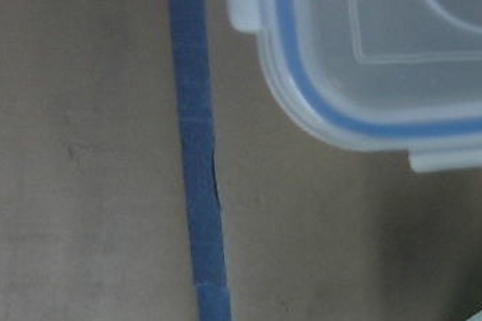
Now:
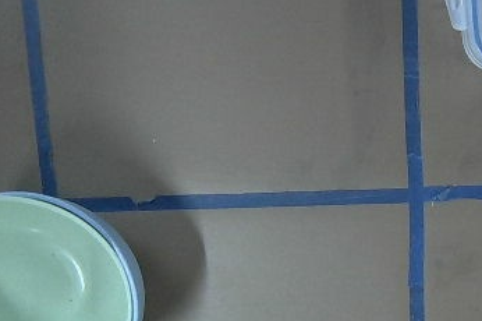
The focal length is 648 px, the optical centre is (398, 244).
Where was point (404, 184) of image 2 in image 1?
out of view
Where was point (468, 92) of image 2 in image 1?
[323, 156]
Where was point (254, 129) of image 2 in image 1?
out of view
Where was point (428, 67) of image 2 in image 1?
[232, 101]
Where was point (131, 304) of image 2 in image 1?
out of view
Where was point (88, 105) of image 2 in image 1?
out of view
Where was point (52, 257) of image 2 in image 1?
out of view
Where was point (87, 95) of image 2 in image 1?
out of view
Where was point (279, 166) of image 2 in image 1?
out of view
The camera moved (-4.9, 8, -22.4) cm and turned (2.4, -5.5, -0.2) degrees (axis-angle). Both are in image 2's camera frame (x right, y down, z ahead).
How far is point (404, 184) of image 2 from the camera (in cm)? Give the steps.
In image 1: out of view, so can't triangulate
Depth ≈ 43.5 cm
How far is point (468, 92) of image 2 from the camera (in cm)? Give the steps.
In image 1: (323, 156)
Lens distortion: small
With the camera's turn undone = (323, 156) rotated by (-2.4, 5.5, 0.2) degrees = (386, 184)
Disparity in y = 184 − 92 = 92 px
Pixels from centre = 184 − 244 = -60 px
Depth = (focal length × move down − pixels from centre × move ahead) / disparity = (648 × 8 − (-60) × (-22.4)) / 92 = (5184 − 1344) / 92 = 3840 / 92 = 41.7 cm
